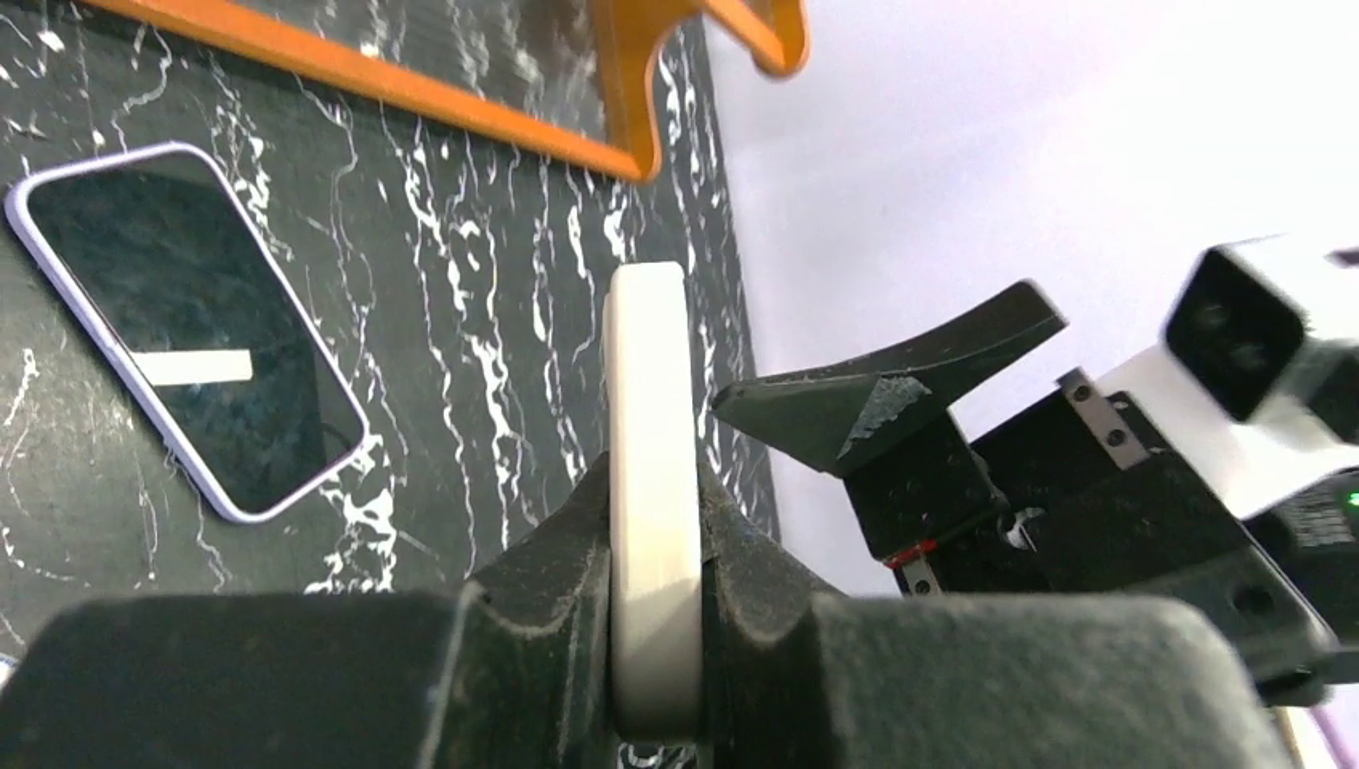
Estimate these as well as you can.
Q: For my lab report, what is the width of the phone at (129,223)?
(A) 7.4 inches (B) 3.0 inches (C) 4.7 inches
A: (B)
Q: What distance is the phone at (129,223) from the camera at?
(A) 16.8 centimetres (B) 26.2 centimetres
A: (B)
